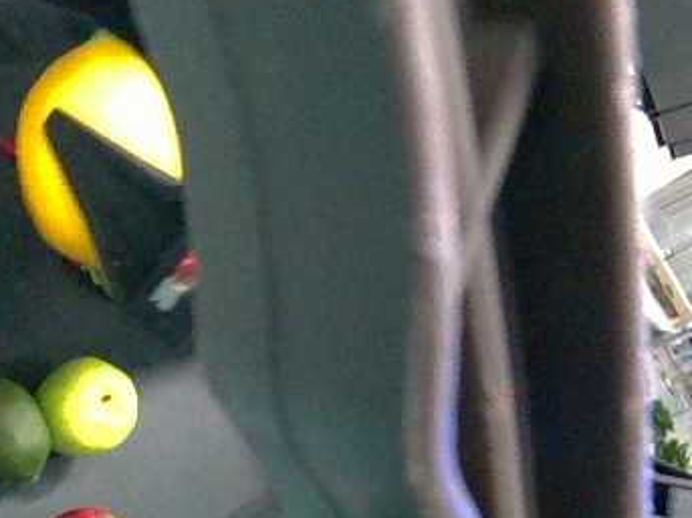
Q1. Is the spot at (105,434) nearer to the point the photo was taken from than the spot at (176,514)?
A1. yes

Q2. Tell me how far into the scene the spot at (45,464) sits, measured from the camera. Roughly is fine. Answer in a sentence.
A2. The distance between the lens and the spot at (45,464) is 59 centimeters.

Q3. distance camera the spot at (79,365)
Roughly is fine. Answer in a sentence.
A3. The spot at (79,365) is at a depth of 59 centimeters.

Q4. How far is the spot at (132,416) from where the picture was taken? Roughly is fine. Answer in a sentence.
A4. The distance between the lens and the spot at (132,416) is 60 centimeters.

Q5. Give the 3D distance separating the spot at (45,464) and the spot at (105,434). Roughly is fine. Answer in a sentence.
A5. The 3D distance between the spot at (45,464) and the spot at (105,434) comes to 6 centimeters.

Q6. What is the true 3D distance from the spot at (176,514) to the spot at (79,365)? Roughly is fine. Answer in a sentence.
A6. The 3D distance between the spot at (176,514) and the spot at (79,365) comes to 17 centimeters.

